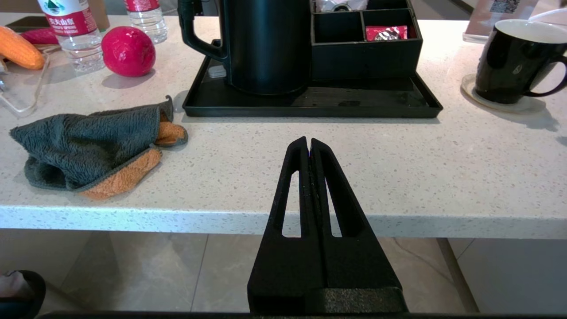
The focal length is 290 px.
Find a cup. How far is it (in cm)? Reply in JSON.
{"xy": [526, 44], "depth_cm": 36.9}
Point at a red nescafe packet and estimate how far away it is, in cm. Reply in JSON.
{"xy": [388, 32], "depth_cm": 47.3}
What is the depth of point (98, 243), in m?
1.234
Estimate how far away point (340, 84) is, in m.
0.469
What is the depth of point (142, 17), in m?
0.569
